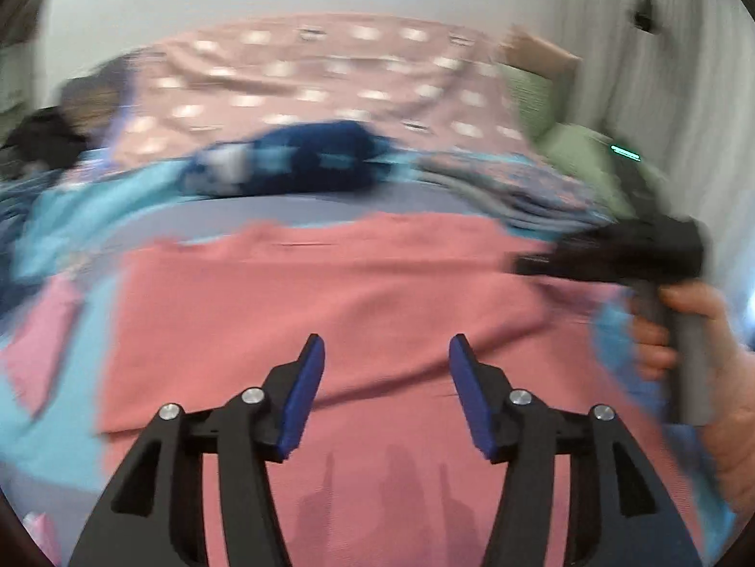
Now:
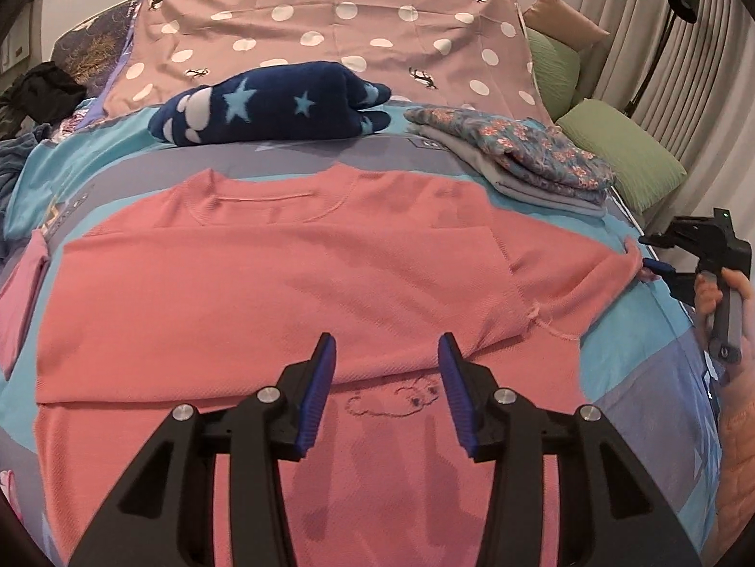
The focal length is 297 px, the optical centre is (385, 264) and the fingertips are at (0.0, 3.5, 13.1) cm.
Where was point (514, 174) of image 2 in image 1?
[519, 208]
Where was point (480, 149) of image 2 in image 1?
[488, 190]
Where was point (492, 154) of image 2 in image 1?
[501, 193]
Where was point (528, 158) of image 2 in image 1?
[535, 194]
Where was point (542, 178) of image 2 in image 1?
[544, 208]
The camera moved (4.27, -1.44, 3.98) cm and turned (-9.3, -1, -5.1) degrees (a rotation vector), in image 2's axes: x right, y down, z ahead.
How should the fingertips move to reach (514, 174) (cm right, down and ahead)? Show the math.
Same point in image 1: (519, 208)
Lens distortion: too large to triangulate
Depth by eye ≈ 27.7 cm
Right of the camera ≈ 13.4 cm
Down from the camera ≈ -9.4 cm
From the fingertips = (right, down, depth) − fingertips = (13.4, -9.4, 27.7) − (0.0, 3.5, 13.1) = (13.4, -12.9, 14.6) cm
Between the fingers? no
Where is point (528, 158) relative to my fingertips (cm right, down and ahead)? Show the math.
Same point in image 1: (535, 194)
Lens distortion: too large to triangulate
Depth by eye ≈ 26.4 cm
Right of the camera ≈ 14.6 cm
Down from the camera ≈ -10.9 cm
From the fingertips = (right, down, depth) − fingertips = (14.6, -10.9, 26.4) − (0.0, 3.5, 13.1) = (14.6, -14.4, 13.3) cm
Between the fingers? no
